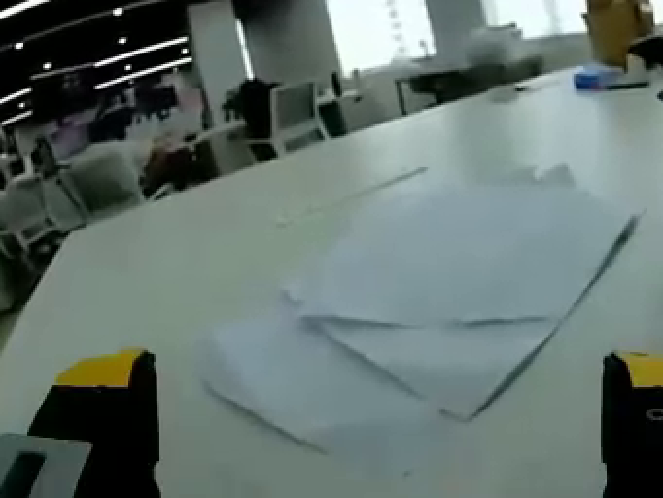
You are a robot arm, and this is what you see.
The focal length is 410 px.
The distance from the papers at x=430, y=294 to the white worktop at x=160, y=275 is 0.386 m.
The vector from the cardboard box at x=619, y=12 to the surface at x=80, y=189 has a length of 2.921 m.
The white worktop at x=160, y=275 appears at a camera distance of 0.550 m.
